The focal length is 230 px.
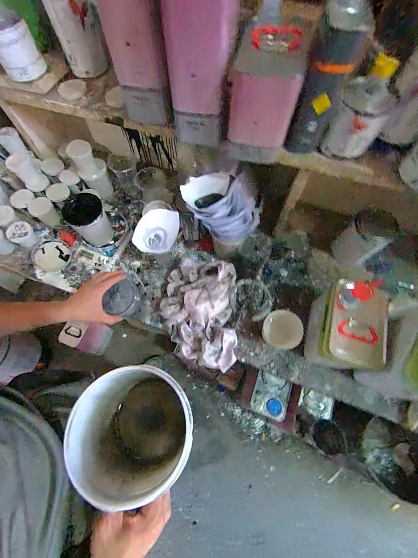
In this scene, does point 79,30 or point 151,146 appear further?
point 151,146

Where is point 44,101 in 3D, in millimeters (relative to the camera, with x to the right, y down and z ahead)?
(-420, -438, 588)

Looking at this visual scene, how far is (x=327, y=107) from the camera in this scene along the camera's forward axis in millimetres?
439

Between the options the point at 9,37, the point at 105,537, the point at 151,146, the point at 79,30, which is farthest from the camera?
the point at 151,146

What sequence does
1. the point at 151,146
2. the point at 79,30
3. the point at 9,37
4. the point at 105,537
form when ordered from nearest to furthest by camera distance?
the point at 105,537 < the point at 9,37 < the point at 79,30 < the point at 151,146

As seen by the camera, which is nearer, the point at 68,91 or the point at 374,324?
the point at 374,324

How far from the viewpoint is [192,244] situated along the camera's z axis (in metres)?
0.72

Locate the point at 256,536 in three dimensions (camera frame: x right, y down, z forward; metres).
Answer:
(0.207, 1.148, 0.910)

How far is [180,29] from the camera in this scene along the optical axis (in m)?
0.61

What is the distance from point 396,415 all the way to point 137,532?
0.62 metres

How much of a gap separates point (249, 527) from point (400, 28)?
1599mm

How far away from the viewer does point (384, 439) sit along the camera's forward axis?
0.88m

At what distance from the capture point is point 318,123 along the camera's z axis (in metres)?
0.46

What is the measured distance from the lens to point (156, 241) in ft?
2.13

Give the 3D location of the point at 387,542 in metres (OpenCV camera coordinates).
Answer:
(0.749, 1.120, 0.899)

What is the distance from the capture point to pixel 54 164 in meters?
0.74

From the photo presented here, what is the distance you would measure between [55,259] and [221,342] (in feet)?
1.89

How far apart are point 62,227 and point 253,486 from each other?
137.0 cm

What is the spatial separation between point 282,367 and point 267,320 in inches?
5.14

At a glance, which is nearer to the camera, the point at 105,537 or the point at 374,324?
the point at 105,537

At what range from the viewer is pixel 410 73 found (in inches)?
16.96

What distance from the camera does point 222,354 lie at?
57.0 cm

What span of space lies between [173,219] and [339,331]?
19.18 inches
